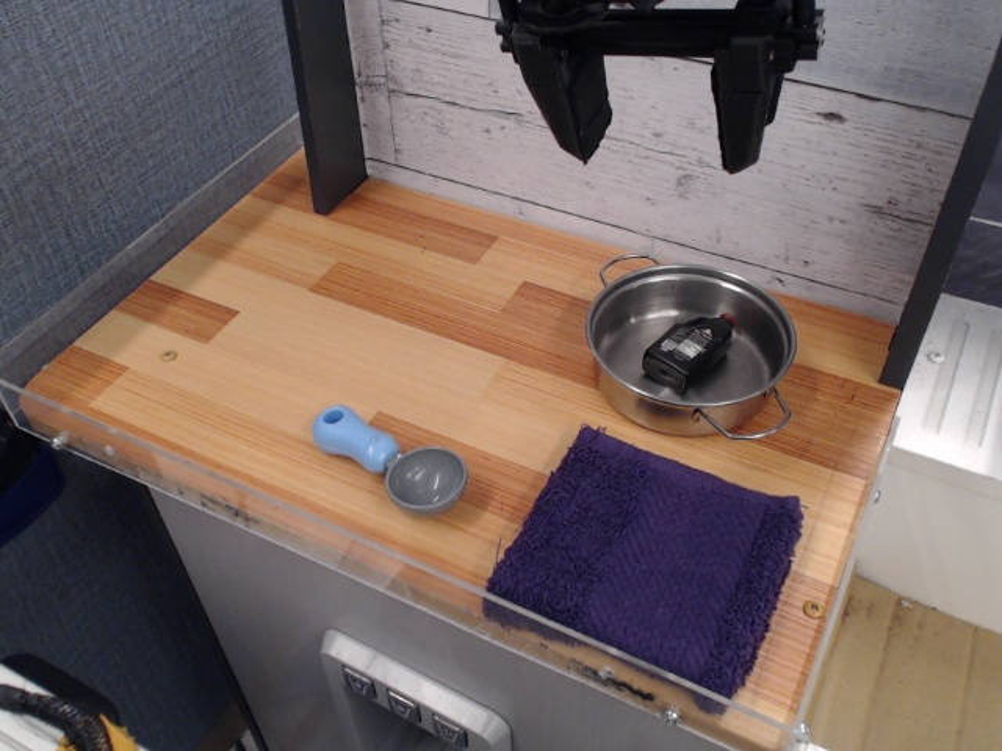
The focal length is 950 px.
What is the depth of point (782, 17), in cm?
27.2
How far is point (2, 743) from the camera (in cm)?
26.1
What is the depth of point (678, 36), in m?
0.284
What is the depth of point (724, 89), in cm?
28.2
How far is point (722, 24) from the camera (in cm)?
27.8
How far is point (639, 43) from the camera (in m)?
0.291
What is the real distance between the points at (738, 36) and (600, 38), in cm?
4.7
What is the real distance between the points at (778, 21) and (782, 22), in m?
0.001
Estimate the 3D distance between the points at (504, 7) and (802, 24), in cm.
9.3
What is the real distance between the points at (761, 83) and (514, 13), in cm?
8.3
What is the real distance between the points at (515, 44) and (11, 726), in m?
0.248
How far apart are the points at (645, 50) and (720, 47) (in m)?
0.029
